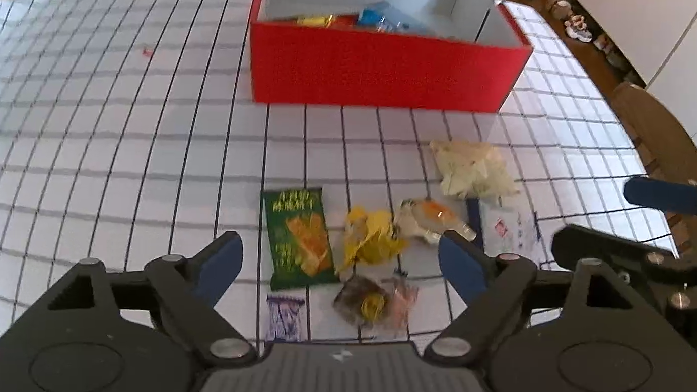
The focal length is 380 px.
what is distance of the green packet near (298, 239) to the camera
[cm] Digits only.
28.9
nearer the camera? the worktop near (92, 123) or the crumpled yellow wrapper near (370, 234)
crumpled yellow wrapper
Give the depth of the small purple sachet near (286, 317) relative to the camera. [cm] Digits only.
26.2
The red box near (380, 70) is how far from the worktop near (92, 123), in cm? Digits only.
30.7
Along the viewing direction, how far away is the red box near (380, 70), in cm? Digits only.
35.0
